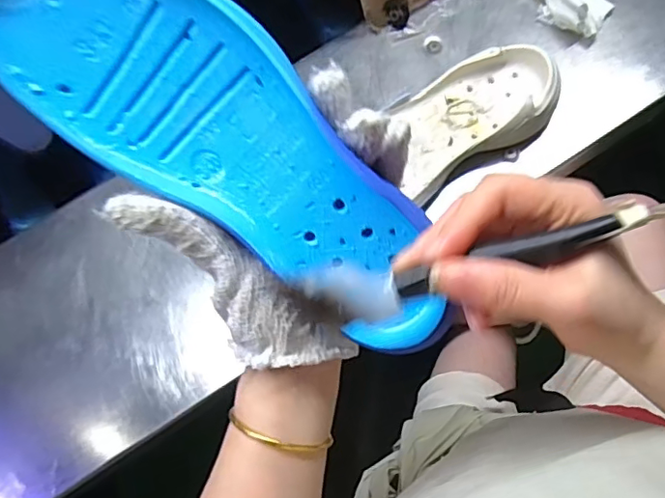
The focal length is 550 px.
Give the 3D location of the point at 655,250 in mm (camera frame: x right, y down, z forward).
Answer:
(340, -2, 534)

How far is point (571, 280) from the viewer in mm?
215

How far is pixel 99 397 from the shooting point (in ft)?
1.864

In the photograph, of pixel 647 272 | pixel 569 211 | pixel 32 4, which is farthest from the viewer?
pixel 647 272

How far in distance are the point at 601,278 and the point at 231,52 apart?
0.193 meters

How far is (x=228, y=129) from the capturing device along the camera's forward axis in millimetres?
292

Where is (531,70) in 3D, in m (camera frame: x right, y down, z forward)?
(0.190, -0.167, 0.529)

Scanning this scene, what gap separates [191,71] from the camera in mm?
287

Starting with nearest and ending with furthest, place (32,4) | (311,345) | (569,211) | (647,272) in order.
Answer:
(569,211) → (32,4) → (311,345) → (647,272)

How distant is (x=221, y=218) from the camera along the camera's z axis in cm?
28.6

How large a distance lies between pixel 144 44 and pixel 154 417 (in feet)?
1.210

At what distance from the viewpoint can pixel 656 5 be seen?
0.556 meters

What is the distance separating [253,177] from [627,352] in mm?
198

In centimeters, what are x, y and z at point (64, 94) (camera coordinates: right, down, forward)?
(-11.0, -6.3, 28.5)

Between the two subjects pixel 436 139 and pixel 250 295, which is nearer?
pixel 250 295

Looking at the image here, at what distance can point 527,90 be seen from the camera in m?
0.527

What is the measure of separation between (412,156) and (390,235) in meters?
0.261

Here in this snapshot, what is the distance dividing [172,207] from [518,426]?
23.3cm

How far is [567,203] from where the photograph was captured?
22.9 centimetres

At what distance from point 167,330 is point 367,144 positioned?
366 millimetres

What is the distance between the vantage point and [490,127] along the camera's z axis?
53.1cm

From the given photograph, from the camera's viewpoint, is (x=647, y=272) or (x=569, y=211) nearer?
(x=569, y=211)

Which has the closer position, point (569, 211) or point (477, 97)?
point (569, 211)
